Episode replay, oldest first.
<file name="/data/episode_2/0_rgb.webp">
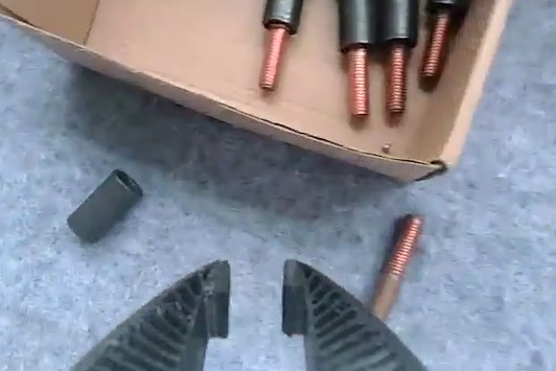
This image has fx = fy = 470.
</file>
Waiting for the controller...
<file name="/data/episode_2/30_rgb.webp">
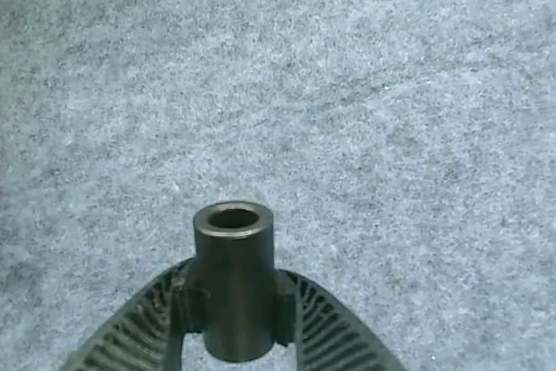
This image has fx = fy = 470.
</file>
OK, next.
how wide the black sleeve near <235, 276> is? It's about 0.8 inches across.
